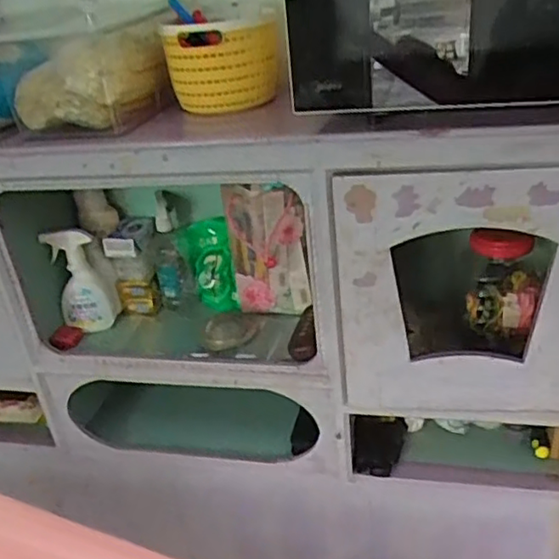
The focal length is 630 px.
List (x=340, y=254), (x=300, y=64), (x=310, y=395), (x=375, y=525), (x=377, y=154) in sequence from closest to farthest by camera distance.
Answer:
1. (x=300, y=64)
2. (x=377, y=154)
3. (x=340, y=254)
4. (x=310, y=395)
5. (x=375, y=525)

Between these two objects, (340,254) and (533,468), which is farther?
(533,468)

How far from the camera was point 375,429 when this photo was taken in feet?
3.704

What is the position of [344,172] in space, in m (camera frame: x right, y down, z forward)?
(0.082, -0.135, 0.803)

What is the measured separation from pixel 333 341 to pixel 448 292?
26.6 centimetres

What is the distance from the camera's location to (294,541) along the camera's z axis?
1.168 meters

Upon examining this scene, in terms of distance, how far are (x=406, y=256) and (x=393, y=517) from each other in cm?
45.8

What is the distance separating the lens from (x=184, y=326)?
1.175m

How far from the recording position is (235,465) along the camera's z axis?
111.1cm

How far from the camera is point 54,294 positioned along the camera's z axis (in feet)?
3.623

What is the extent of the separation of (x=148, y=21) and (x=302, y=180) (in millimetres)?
437

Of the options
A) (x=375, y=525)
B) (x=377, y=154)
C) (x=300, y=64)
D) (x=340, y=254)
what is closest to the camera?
(x=300, y=64)

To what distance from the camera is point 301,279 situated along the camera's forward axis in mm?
1095

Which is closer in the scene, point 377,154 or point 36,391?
point 377,154

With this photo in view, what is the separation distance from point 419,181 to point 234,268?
0.426 meters

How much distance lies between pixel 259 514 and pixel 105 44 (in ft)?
2.719

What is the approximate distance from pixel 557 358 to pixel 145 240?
0.720 m

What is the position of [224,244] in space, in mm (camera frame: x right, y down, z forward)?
(-99, -63, 1141)

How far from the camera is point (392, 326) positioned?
0.901 metres

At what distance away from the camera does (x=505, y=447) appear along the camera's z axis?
1081 mm

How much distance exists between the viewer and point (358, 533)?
113.2cm

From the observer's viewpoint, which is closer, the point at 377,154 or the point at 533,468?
the point at 377,154

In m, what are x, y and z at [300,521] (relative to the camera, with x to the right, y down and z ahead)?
(0.038, 0.441, 1.145)
